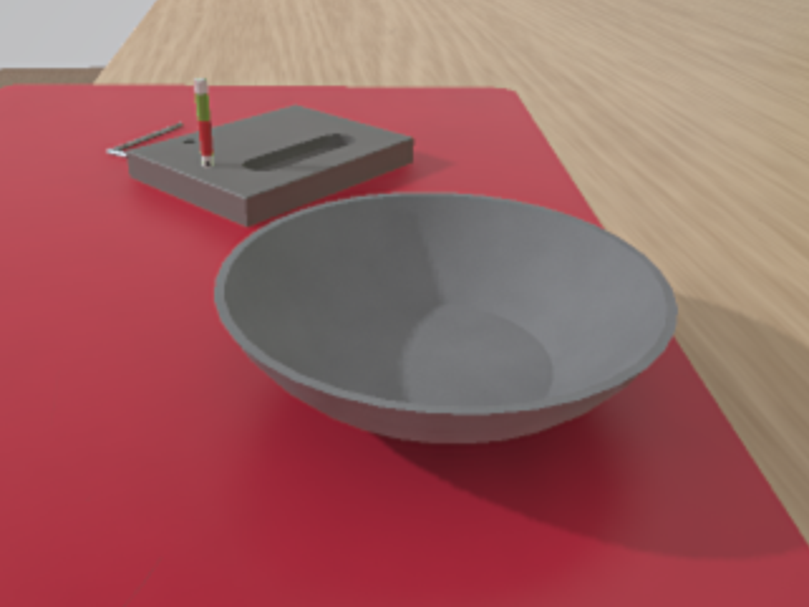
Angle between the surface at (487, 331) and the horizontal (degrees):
0 degrees
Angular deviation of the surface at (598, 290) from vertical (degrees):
39 degrees
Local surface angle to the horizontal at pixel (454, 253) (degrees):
46 degrees
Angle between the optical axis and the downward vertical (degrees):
60 degrees
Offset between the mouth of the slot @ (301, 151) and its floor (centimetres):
0.7 cm
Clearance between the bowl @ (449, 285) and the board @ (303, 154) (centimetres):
7.2 cm
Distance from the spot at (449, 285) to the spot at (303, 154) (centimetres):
16.4 cm
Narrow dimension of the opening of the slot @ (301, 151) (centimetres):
2.1 cm
